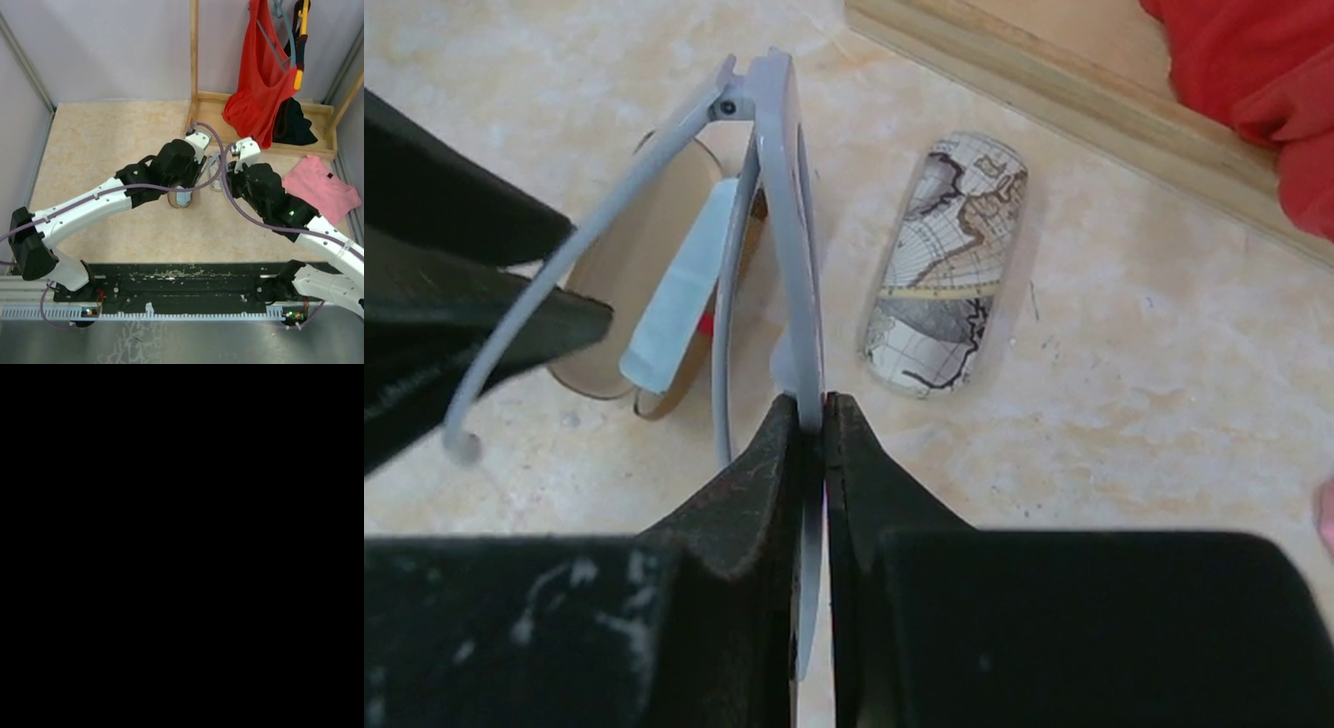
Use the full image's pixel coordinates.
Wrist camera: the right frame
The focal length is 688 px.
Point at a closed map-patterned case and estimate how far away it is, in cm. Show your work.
Position in the image: (945, 264)
Opposite edges: (890, 243), (1001, 282)
Apparent span = √((1001 - 890)² + (282 - 243)²) = 118 px
Real span ≈ 6.4 cm
Depth = focal length × real span / apparent span = 688 × 6.4 / 118 = 37.3 cm
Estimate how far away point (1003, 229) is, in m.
0.374
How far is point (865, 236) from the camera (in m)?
0.412
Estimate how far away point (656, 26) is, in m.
0.473
